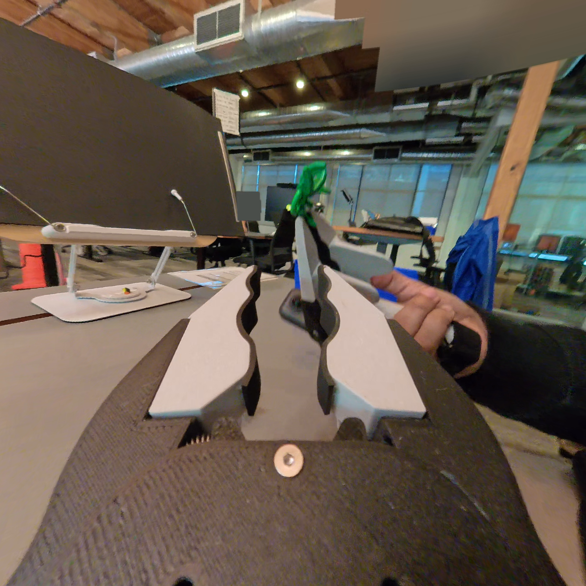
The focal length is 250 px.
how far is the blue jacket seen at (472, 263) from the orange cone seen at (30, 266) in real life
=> 3750 mm
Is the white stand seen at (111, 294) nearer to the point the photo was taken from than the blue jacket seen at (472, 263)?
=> Yes
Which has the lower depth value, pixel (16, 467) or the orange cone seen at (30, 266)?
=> Pixel (16, 467)
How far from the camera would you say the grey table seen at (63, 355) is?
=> 293 mm
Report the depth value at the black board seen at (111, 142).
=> 402 mm
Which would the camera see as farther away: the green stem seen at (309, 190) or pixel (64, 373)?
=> Pixel (64, 373)
